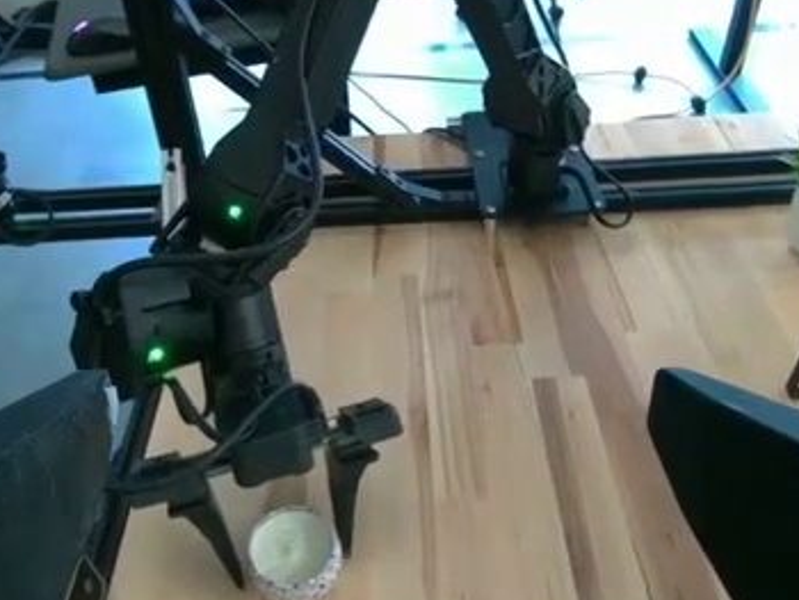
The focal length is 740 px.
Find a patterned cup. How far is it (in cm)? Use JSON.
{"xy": [295, 553], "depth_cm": 49.5}
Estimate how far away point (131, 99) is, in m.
3.073
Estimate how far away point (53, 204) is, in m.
0.870
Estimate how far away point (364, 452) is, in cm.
49.2
